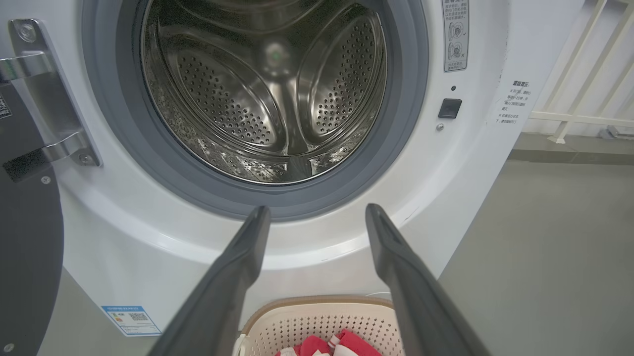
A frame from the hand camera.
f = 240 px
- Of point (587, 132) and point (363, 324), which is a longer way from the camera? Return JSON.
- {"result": "point (587, 132)"}
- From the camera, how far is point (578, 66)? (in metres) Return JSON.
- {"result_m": 1.140}
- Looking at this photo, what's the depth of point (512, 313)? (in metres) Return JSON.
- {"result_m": 0.607}
